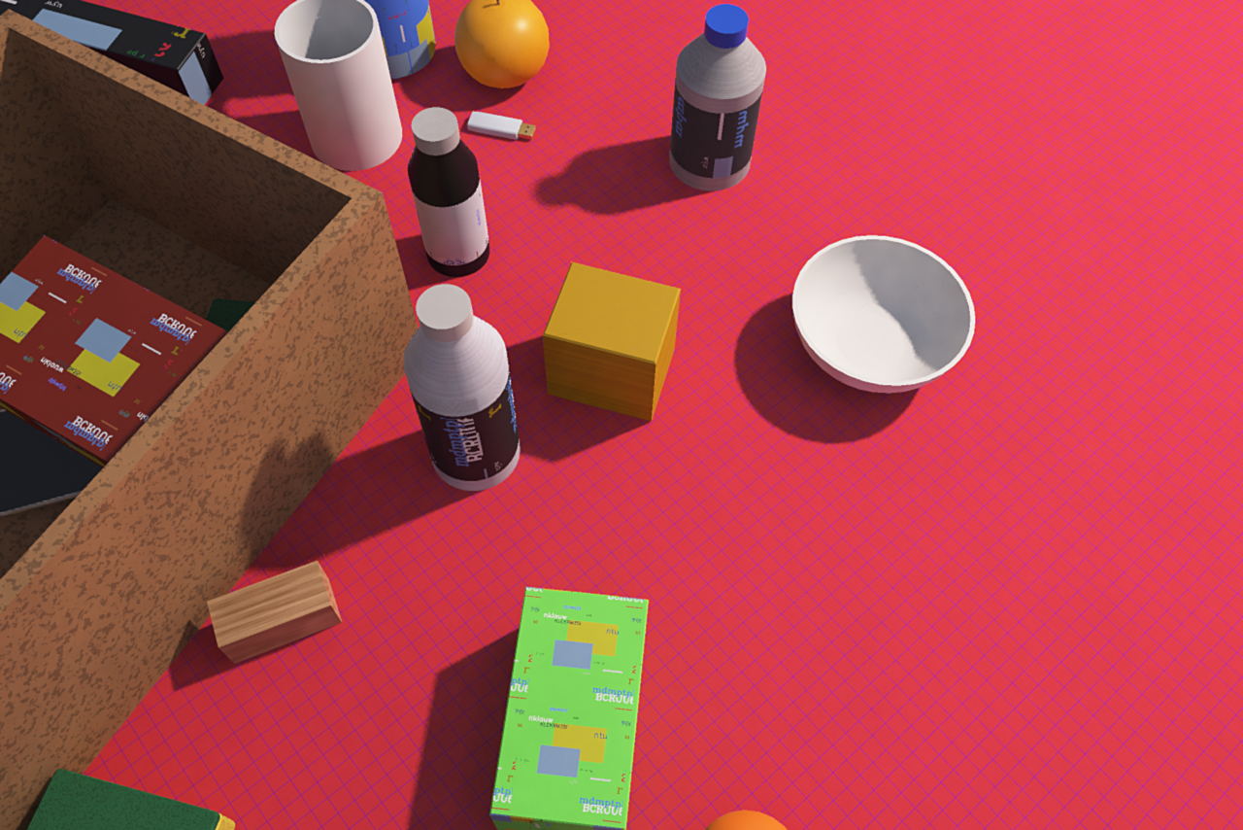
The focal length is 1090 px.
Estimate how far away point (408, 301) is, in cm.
72.8
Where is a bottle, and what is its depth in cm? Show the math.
Pixel: (448, 195)
Endpoints: (413, 197), (480, 186)
Size in the image = √((480 − 413)² + (197 − 186)²) = 68 px
Physical size ≈ 4.6 cm
Distance from the camera = focal length × physical size / size in the image = 1090 × 4.6 / 68 = 73.7 cm
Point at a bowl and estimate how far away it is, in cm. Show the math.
Pixel: (882, 313)
Endpoints: (793, 313), (973, 313)
Size in the image = 973 − 793 = 180 px
Physical size ≈ 12.4 cm
Distance from the camera = focal length × physical size / size in the image = 1090 × 12.4 / 180 = 75.1 cm
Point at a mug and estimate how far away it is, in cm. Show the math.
Pixel: (342, 86)
Endpoints: (295, 93), (388, 71)
Size in the image = √((388 − 295)² + (93 − 71)²) = 96 px
Physical size ≈ 7.0 cm
Distance from the camera = focal length × physical size / size in the image = 1090 × 7.0 / 96 = 79.5 cm
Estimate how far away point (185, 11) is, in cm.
95.3
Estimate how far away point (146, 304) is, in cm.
65.7
